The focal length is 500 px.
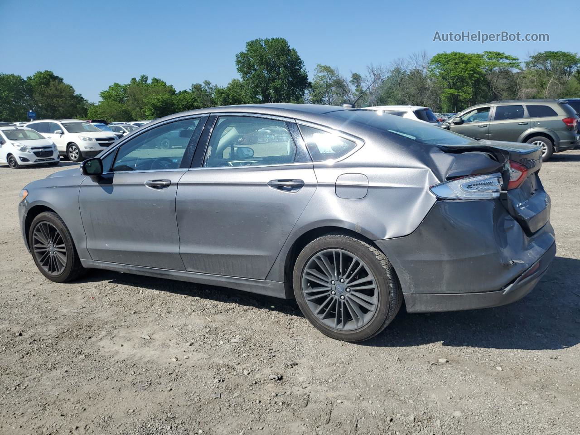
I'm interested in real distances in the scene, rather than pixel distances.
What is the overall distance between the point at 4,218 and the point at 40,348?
243 inches

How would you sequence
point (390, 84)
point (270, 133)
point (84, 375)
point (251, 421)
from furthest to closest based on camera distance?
point (390, 84) → point (270, 133) → point (84, 375) → point (251, 421)

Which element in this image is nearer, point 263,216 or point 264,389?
point 264,389

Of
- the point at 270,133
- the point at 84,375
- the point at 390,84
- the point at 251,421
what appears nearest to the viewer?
the point at 251,421

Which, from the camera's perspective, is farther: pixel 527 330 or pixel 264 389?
pixel 527 330

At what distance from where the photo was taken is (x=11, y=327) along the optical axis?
4.01 meters

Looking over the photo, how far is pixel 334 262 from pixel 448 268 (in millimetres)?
758

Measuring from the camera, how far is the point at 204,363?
331cm

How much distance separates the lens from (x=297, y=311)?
417cm

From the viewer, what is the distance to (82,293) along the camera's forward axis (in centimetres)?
475

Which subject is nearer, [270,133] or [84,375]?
[84,375]

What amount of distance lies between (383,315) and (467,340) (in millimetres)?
695

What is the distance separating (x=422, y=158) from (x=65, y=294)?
3.55m

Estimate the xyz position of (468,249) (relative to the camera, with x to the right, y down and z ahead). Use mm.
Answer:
(1093, 196, 3035)

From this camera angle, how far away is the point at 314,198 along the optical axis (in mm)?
3410

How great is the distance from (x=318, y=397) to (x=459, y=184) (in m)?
1.53

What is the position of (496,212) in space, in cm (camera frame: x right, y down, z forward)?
(129, -3, 310)

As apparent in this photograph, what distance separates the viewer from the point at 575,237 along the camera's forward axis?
5859 millimetres

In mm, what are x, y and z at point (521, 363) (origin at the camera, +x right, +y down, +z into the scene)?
(1463, 923, 3127)

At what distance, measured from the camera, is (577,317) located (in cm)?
373

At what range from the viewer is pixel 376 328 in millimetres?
3328

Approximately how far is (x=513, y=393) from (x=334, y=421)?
1041mm

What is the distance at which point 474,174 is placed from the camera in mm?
3094
